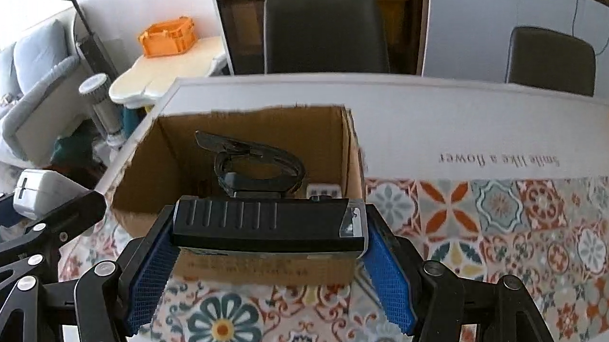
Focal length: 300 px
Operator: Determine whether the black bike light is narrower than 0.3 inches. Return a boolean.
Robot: false
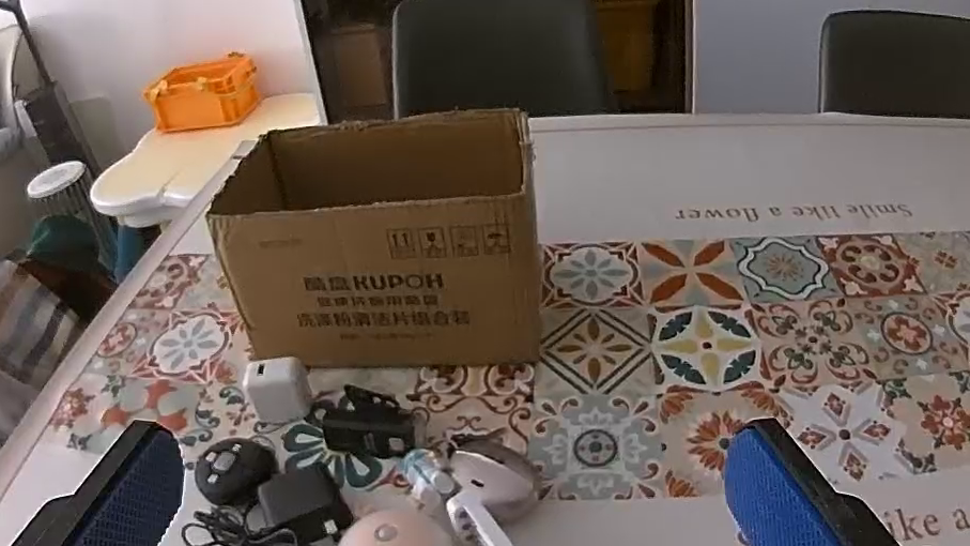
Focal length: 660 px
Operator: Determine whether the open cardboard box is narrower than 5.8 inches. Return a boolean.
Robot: false
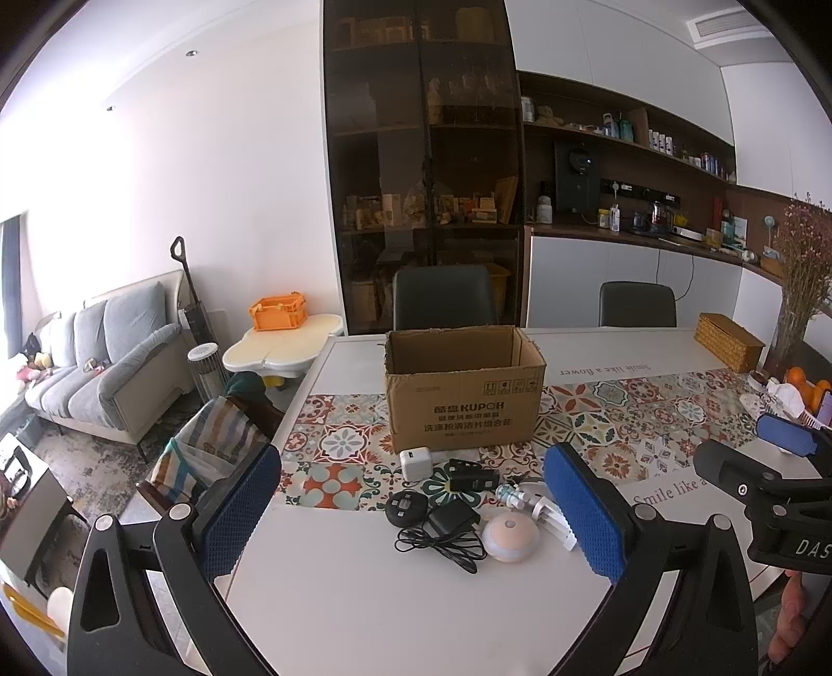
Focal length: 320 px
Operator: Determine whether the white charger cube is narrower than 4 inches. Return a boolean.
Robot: true
